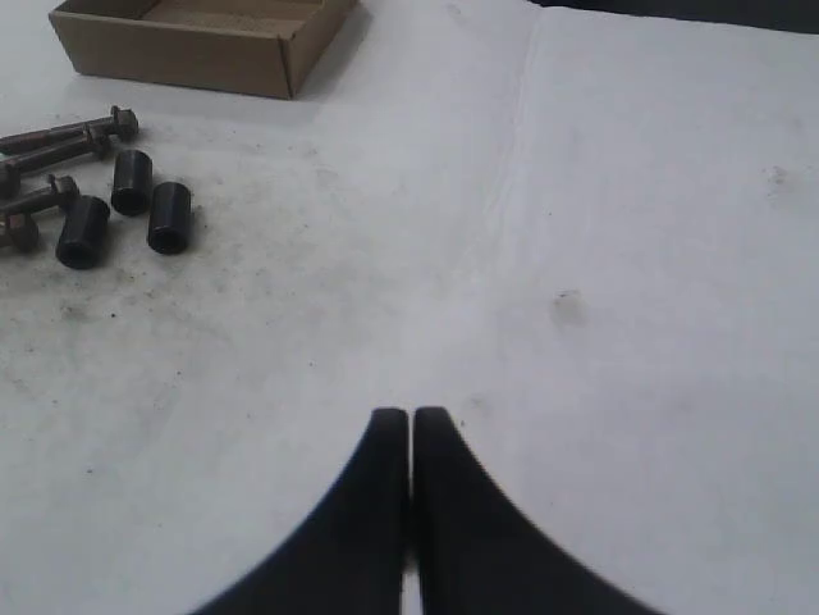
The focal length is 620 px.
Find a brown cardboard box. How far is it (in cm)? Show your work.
Pixel: (232, 45)
Opposite edges: (65, 49), (324, 49)
Span in pixels = 324 − 65 = 259 px
Physical span ≈ 16.2 cm
Distance from the camera = focal length × physical span / span in pixels = 620 × 16.2 / 259 = 38.8 cm
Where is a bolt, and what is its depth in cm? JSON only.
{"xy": [123, 124], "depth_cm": 35.3}
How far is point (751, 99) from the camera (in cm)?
38.8
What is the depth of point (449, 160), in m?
0.349
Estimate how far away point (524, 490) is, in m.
0.220
